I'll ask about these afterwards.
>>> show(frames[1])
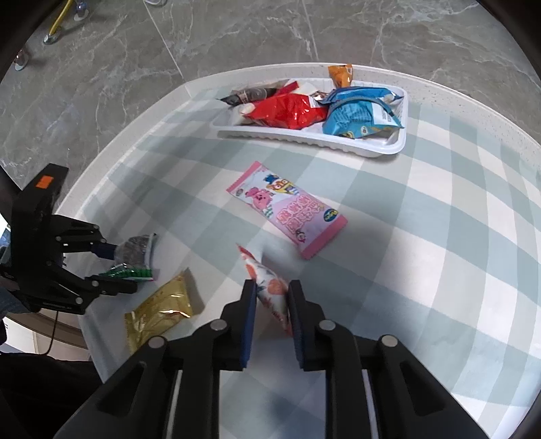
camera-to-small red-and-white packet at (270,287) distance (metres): 0.116
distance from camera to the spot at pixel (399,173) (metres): 0.182
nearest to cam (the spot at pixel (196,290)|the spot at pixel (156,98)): spot at pixel (196,290)
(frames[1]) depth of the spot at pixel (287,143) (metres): 0.247
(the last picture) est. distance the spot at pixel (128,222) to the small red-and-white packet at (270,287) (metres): 0.265
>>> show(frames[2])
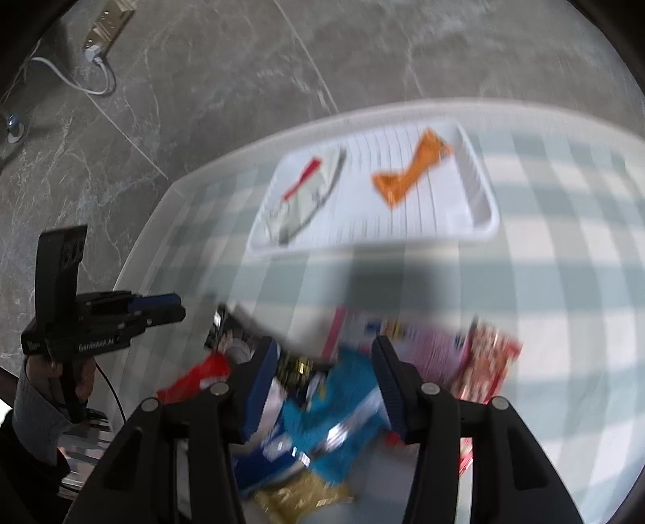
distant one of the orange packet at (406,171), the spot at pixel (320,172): spot at pixel (320,172)
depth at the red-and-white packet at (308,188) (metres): 0.267
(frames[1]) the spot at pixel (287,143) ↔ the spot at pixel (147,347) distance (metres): 0.255
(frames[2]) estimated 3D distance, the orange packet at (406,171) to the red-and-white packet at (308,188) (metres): 0.111
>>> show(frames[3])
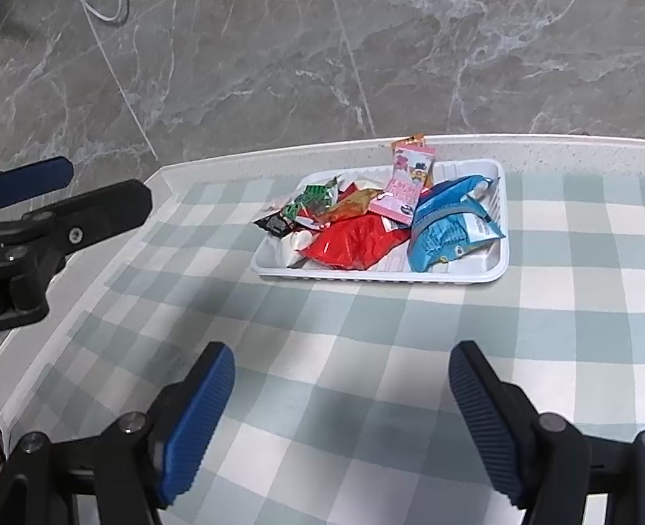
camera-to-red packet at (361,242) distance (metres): 0.388
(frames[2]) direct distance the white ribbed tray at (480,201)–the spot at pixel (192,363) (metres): 0.343
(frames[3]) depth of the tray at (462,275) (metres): 0.320
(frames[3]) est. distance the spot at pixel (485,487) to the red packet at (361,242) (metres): 0.260
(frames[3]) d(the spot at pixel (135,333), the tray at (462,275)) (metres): 0.396
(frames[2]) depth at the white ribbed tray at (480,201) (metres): 0.186
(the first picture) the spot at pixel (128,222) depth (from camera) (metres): 0.260
